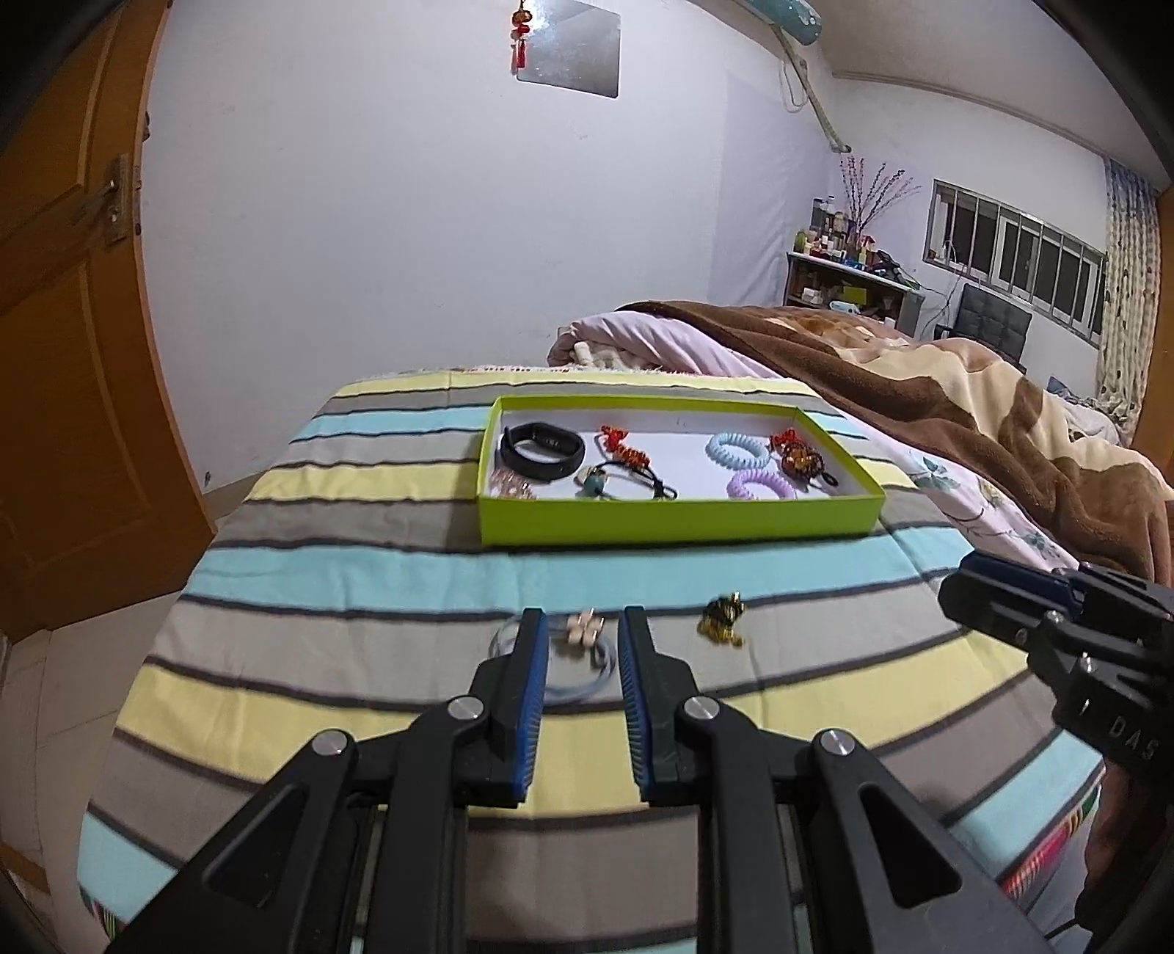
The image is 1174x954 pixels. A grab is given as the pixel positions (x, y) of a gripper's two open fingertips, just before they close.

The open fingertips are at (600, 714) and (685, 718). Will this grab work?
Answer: No

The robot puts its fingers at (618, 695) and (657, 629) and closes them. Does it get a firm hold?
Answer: No

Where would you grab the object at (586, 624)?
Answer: [[544, 633], [621, 641]]

